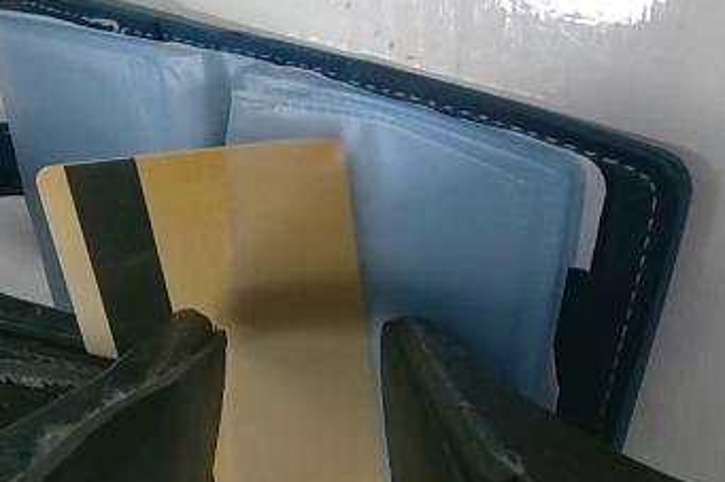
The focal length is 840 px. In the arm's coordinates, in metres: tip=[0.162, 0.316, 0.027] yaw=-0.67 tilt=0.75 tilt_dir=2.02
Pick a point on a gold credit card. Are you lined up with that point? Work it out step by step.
Gold credit card: pixel (241, 232)
Spot straight below the gripper: (315, 322)
Offset right in the image ≈ -0.013 m
Offset up in the image ≈ 0.016 m
Image right, in the arm's axes = (cos(yaw), sin(yaw)) = (cos(-0.67), sin(-0.67)) = (0.784, -0.621)
Image up, in the arm's axes = (-sin(yaw), cos(yaw)) = (0.621, 0.784)
Move = offset right * image right + offset up * image up = -0.013 * (0.784, -0.621) + 0.016 * (0.621, 0.784) = (0.000, 0.021) m
Target = tip + move = (0.162, 0.316) + (0.000, 0.021) = (0.162, 0.337) m
Length of the move = sqrt(0.000^2 + 0.021^2) = 0.021 m
Lined up (within 0.02 m)? 0.021 >= 0.02, so no
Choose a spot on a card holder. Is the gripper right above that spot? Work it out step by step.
Card holder: pixel (613, 298)
Spot straight below the gripper: (315, 322)
Offset right in the image ≈ 0.048 m
Offset up in the image ≈ 0.024 m
Image right, in the arm's axes = (cos(yaw), sin(yaw)) = (cos(-0.67), sin(-0.67)) = (0.784, -0.621)
Image up, in the arm's axes = (-sin(yaw), cos(yaw)) = (0.621, 0.784)
Move = offset right * image right + offset up * image up = 0.048 * (0.784, -0.621) + 0.024 * (0.621, 0.784) = (0.053, -0.011) m
Target = tip + move = (0.162, 0.316) + (0.053, -0.011) = (0.215, 0.305) m
Length of the move = sqrt(0.053^2 + (-0.011)^2) = 0.054 m
Lined up (within 0.02 m)? 0.054 >= 0.02, so no
